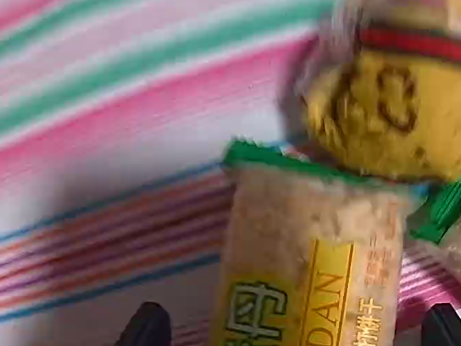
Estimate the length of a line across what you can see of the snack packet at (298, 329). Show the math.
Actual span ≈ 4.8 cm
Endpoints: (213, 319), (392, 341)
Span in the image = √((392 - 213)² + (341 - 319)²) = 180 px
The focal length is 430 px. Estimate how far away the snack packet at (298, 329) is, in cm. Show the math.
Distance = focal length × actual span / span in the image = 430 × 4.8 / 180 = 11.5 cm
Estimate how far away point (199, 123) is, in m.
0.149
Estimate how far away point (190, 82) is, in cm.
15.3
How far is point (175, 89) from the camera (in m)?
0.153
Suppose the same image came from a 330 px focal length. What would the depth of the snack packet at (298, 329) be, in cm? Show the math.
Distance = focal length × actual span / span in the image = 330 × 4.8 / 180 = 8.8 cm
